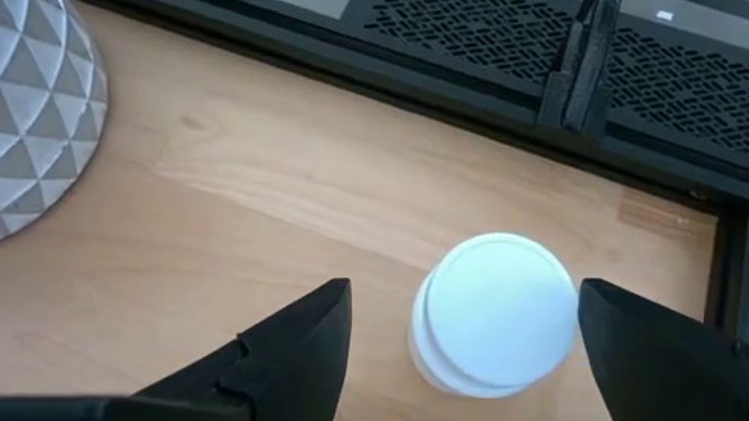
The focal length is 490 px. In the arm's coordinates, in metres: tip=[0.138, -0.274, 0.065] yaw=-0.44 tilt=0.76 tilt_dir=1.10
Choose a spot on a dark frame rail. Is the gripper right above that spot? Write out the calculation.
Dark frame rail: at (382, 83)
Where the gripper would land: (438, 344)
Error right in the image ~ -0.022 m
Error up in the image ~ 0.101 m
Image right, in the arm's axes = (cos(yaw), sin(yaw)) = (cos(-0.44), sin(-0.44)) = (0.905, -0.426)
Image up, in the arm's axes = (-sin(yaw), cos(yaw)) = (0.426, 0.905)
Move = error right * image right + error up * image up = -0.022 * (0.905, -0.426) + 0.101 * (0.426, 0.905) = (0.023, 0.101) m
Target = tip + move = (0.138, -0.274) + (0.023, 0.101) = (0.161, -0.173) m
Length of the move = sqrt(0.023**2 + 0.101**2) = 0.104 m
Lined up (within 0.02 m)? 0.104 >= 0.02, so no
